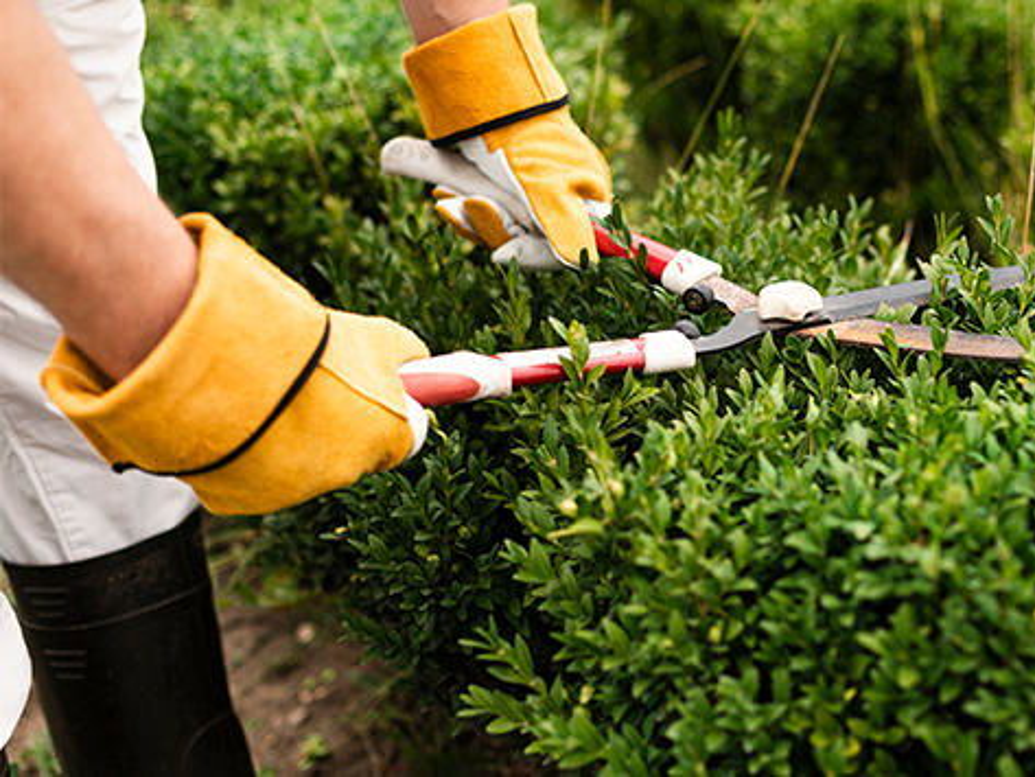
The red handle grip near [535, 368] sits 65.6cm from the camera.
The yellow leather glove near [250, 390] is approximately 13.2cm in width.
